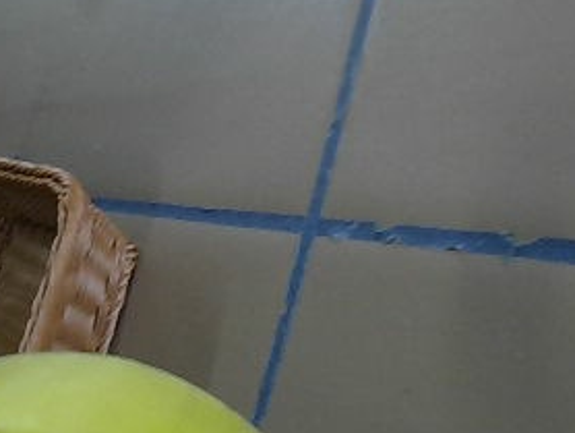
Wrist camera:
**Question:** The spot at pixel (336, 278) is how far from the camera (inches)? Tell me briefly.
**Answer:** It's 18.5 inches away.

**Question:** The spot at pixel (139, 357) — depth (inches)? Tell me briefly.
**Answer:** 22.7 inches from the camera.

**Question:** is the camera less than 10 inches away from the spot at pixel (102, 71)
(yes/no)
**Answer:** No.

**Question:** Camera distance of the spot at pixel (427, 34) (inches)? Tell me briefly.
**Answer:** I'd say 18.7 inches.

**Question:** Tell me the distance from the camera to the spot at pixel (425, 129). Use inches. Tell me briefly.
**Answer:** Close to 18.0 inches.

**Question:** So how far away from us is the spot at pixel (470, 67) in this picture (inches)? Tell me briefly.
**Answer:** Somewhere near 17.6 inches.

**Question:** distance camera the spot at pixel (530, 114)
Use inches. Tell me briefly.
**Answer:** About 16.2 inches.

